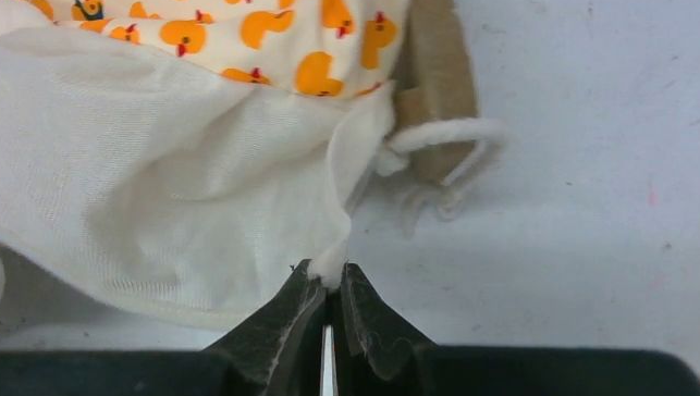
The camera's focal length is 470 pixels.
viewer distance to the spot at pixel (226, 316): 0.164 meters
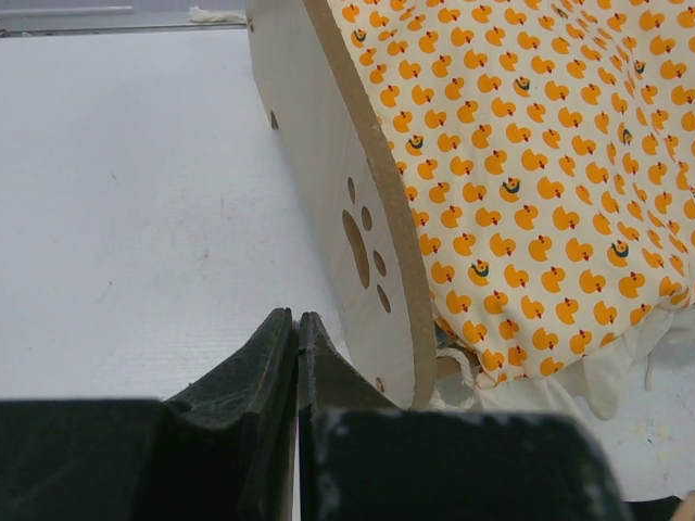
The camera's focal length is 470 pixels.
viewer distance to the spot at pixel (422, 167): 0.354 meters
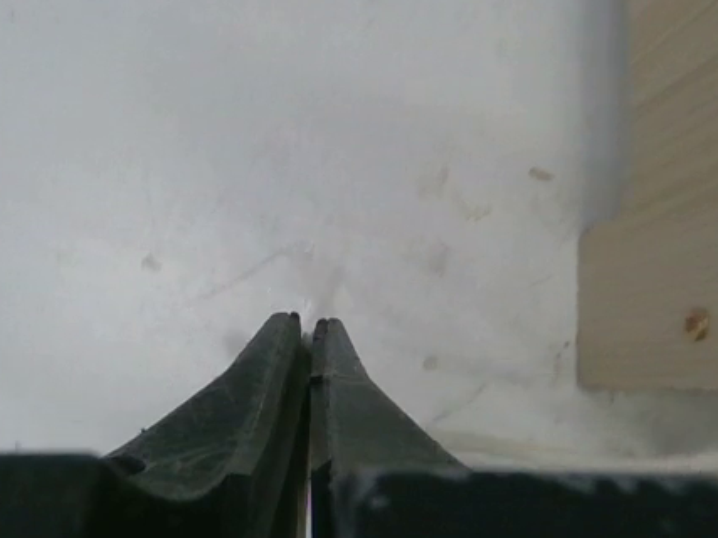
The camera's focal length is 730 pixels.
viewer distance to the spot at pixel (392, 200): 0.355 meters
